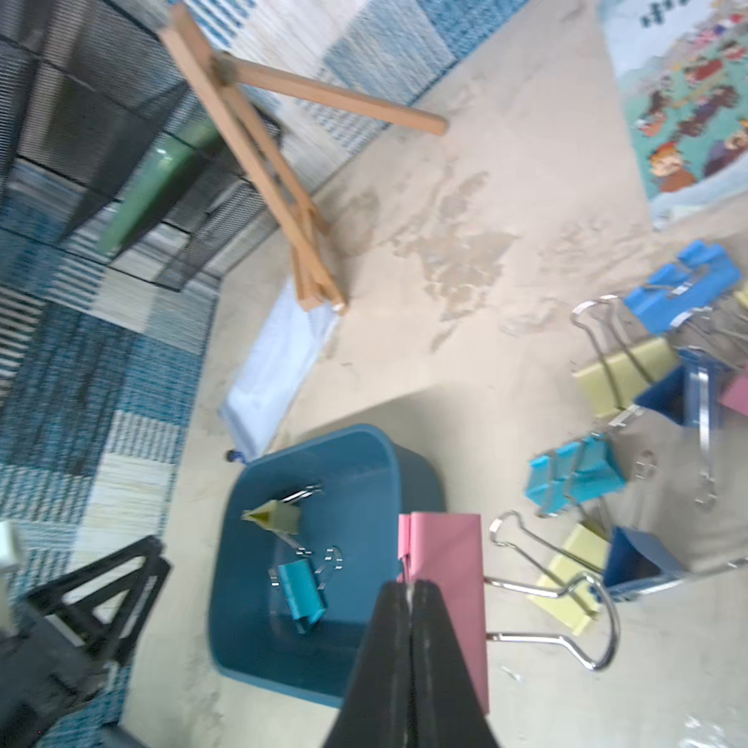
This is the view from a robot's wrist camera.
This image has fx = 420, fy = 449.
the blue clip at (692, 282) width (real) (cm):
2.9
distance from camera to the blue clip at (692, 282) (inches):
9.0
